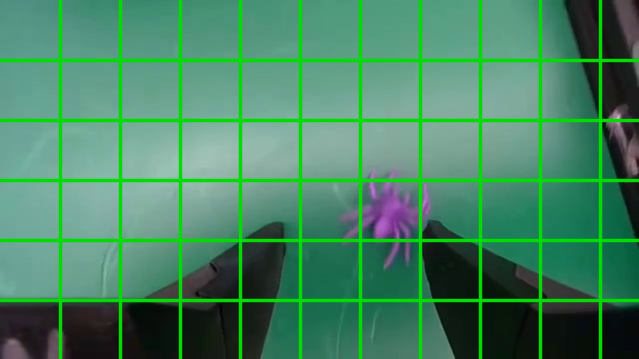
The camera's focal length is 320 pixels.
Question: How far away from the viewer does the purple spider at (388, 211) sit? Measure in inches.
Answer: 4.5 inches

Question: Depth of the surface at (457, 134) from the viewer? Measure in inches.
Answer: 4.7 inches

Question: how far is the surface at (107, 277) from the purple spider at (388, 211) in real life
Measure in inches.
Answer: 3.7 inches

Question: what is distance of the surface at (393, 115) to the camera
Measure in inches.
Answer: 4.7 inches

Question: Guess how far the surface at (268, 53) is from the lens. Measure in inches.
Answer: 4.6 inches

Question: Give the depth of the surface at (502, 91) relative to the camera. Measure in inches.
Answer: 4.9 inches

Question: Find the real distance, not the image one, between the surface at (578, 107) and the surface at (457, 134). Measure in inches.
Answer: 2.0 inches

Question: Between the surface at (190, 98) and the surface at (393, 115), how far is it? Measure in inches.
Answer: 2.8 inches

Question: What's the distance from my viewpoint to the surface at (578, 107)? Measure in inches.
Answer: 4.9 inches

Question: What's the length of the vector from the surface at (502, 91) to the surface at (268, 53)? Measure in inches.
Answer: 3.5 inches

